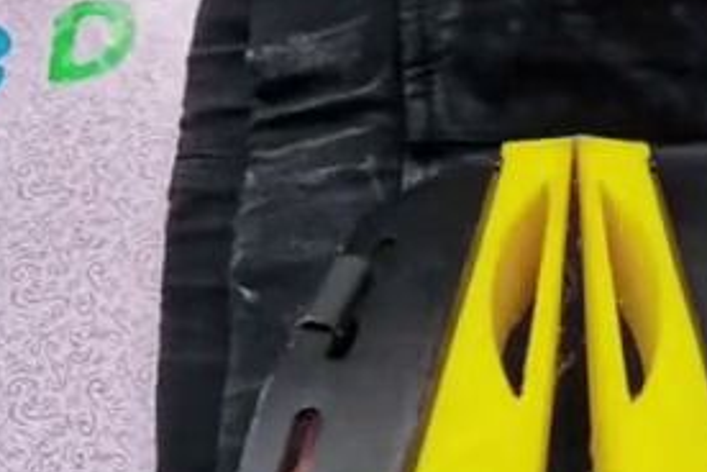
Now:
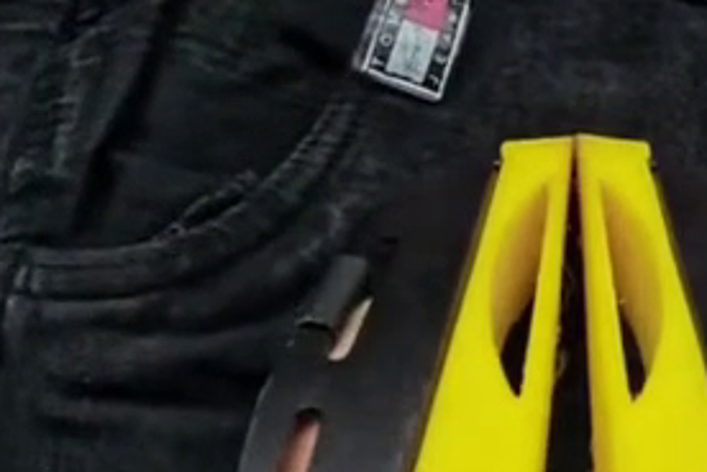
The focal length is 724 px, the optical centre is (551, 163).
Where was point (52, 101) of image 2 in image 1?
out of view
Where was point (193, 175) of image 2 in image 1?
out of view
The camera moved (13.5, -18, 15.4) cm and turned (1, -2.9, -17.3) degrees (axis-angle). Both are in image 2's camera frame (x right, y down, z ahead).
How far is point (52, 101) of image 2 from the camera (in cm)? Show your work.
Match in image 1: out of view, so can't triangulate
Depth ≈ 19.3 cm
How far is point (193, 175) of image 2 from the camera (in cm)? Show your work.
Match in image 1: out of view, so can't triangulate
Depth ≈ 19.5 cm
